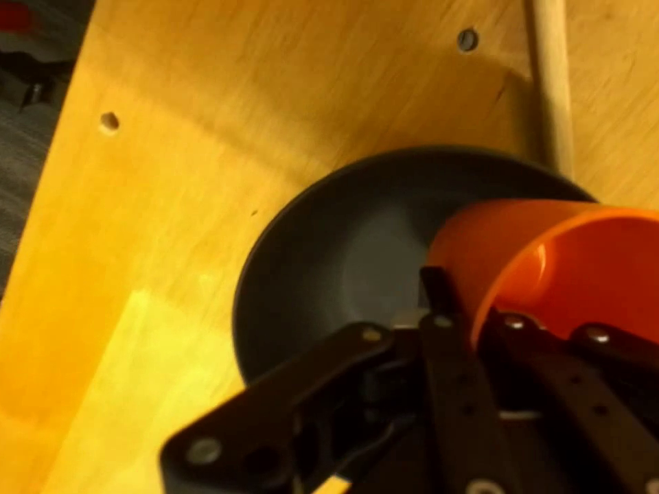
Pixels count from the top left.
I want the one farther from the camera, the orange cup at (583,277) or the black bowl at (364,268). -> The black bowl.
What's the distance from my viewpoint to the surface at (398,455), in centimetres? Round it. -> 9 cm.
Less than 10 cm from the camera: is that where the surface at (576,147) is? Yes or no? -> No.
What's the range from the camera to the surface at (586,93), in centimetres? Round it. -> 22 cm.
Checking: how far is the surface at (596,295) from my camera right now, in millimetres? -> 186 mm.
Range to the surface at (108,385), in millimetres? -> 339 mm.
